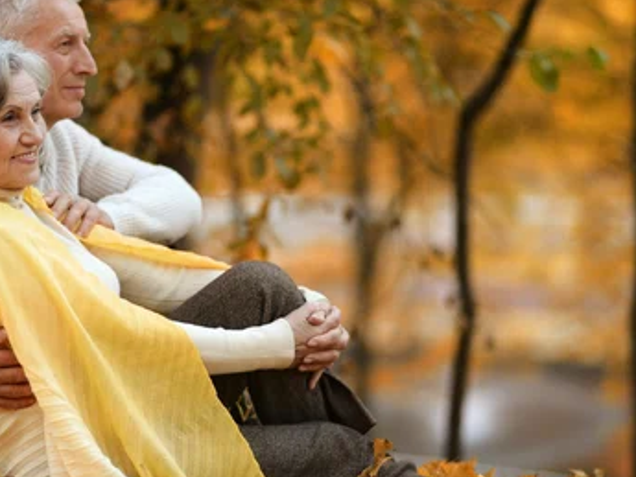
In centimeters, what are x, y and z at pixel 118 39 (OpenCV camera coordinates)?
(-81, -81, 1031)

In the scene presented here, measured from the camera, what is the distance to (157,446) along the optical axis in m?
5.71

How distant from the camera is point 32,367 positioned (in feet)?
17.9

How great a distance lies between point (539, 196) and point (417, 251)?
60.8 feet

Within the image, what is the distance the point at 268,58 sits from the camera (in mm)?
10274

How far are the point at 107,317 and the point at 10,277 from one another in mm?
277

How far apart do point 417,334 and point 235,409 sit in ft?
102

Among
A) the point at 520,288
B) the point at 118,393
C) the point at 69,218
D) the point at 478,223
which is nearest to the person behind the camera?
the point at 118,393

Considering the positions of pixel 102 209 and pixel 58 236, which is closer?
pixel 58 236

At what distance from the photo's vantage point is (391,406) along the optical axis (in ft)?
121

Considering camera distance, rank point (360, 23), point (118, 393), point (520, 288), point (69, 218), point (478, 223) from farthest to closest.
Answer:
1. point (520, 288)
2. point (478, 223)
3. point (360, 23)
4. point (69, 218)
5. point (118, 393)

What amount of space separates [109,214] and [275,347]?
4.28 feet

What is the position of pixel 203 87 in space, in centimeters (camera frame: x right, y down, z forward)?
(-54, -71, 1193)

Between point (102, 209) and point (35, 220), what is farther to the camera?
point (102, 209)

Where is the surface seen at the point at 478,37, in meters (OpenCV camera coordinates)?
(0.69, -0.87, 10.97)

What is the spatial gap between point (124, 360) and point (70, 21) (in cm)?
158

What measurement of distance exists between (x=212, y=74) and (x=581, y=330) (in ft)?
65.8

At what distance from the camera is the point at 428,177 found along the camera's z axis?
29.0 metres

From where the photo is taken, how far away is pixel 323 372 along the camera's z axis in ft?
21.4

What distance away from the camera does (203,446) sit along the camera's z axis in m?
5.87

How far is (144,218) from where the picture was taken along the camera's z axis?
291 inches

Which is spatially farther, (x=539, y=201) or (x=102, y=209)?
(x=539, y=201)

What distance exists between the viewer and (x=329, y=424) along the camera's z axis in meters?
6.37
